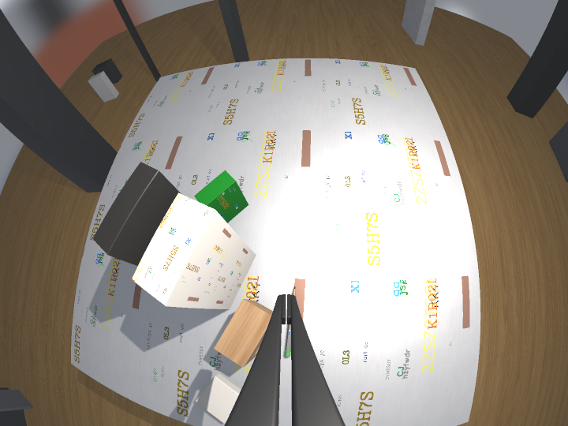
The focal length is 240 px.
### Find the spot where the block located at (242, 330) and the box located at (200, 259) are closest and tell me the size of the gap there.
28 millimeters

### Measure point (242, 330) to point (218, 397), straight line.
142 millimeters

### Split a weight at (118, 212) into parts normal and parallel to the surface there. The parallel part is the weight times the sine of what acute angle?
0°

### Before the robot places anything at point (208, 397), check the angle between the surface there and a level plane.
0°

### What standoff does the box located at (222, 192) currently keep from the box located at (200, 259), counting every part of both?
35 millimeters

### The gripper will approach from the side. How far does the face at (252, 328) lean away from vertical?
90°

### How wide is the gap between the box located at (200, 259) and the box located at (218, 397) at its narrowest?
114 millimeters

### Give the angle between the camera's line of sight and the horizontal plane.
67°

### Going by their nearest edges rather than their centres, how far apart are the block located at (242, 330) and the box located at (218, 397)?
58 millimeters

